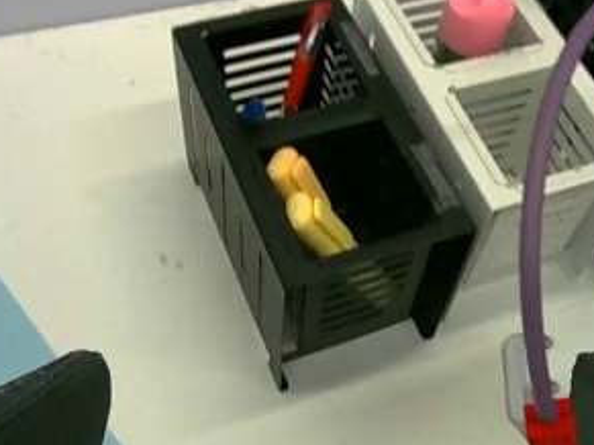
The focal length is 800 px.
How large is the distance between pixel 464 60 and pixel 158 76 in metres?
0.260

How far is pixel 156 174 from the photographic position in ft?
1.902

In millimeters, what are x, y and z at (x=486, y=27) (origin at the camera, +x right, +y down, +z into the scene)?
(112, -114, 469)

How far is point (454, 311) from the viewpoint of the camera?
52.4cm

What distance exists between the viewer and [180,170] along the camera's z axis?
22.95 inches

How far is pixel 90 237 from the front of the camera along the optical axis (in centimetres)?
54.8

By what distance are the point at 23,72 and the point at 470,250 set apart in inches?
15.03

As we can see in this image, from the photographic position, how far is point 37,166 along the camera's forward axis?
581 millimetres

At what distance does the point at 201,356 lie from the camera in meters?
0.501

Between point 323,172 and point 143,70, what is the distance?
0.233m

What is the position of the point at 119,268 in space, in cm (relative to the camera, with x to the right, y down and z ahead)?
(-11.5, 3.1, 53.6)

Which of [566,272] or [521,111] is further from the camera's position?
[566,272]

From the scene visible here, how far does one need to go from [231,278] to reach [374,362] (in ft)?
0.361

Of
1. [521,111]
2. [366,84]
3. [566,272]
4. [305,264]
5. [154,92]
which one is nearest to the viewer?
[305,264]

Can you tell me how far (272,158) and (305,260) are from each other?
70 millimetres

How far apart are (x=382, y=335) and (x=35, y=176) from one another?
26.6 centimetres

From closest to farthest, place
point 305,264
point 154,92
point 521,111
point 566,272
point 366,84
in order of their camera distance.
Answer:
point 305,264
point 366,84
point 521,111
point 566,272
point 154,92

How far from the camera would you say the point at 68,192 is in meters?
0.568

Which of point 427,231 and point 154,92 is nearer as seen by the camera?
point 427,231

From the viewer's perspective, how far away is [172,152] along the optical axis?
591 millimetres

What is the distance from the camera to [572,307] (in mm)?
527

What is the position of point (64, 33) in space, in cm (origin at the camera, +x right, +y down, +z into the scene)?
(-18.1, -14.7, 65.4)
